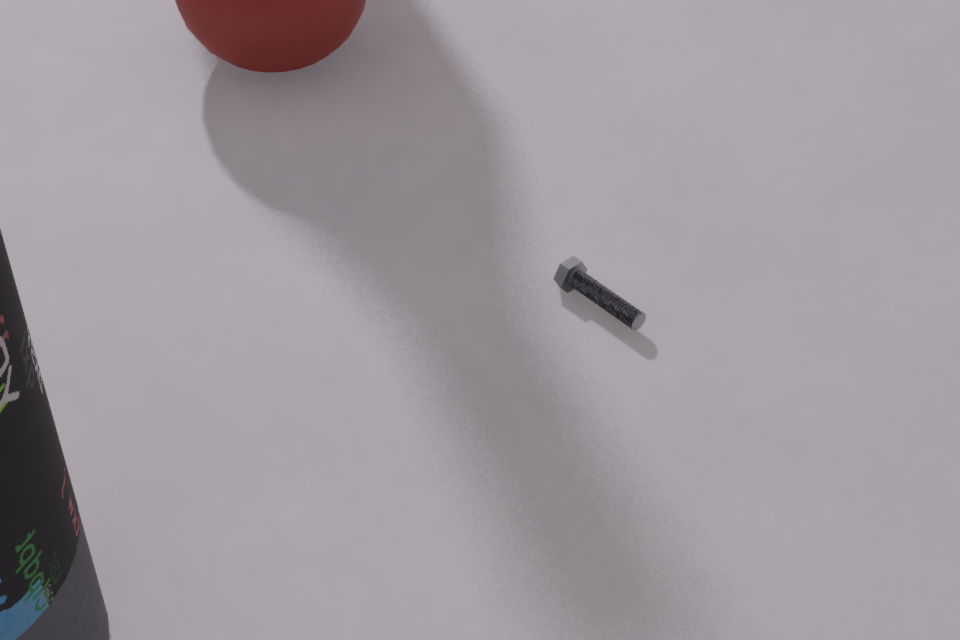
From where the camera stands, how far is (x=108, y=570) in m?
0.38

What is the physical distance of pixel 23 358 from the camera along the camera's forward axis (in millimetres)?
292

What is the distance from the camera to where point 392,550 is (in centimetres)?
38.0

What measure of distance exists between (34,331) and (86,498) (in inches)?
2.72

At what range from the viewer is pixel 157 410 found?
0.42 meters

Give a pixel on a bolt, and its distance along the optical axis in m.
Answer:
[597,292], 0.442 m

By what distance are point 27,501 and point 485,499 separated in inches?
5.13

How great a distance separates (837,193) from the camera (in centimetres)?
48.7

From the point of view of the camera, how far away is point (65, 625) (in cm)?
32.8

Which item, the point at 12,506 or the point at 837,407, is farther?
the point at 837,407

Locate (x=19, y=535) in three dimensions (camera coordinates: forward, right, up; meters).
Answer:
(0.301, -0.092, -0.043)

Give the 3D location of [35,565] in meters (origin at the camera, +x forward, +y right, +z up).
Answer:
(0.309, -0.091, -0.050)

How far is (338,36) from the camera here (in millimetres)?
519

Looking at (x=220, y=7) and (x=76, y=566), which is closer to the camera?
(x=76, y=566)

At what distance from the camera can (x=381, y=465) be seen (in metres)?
0.40

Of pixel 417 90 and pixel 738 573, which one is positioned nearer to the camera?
pixel 738 573

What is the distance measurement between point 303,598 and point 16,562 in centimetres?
8.5

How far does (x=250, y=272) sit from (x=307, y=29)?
3.79 inches
